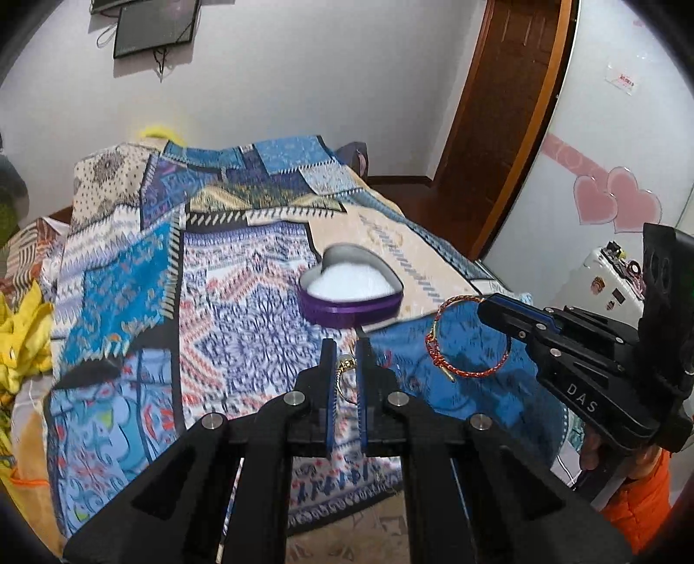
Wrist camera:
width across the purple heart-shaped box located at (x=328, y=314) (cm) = 10.0
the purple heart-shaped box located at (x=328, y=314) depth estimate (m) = 0.235
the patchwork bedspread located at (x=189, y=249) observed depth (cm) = 27.1
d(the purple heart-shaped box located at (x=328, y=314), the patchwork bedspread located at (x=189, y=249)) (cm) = 18.4
